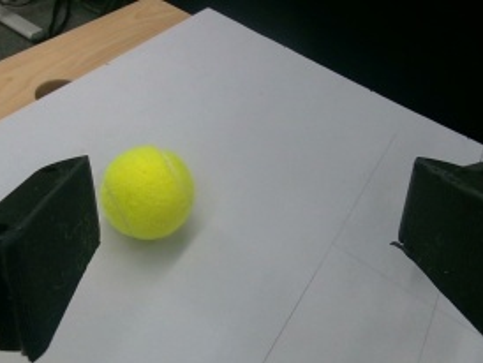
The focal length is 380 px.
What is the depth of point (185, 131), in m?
0.374
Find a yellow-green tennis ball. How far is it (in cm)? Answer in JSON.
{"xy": [147, 185], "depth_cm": 24.7}
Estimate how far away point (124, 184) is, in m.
0.248
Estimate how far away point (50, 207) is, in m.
0.079
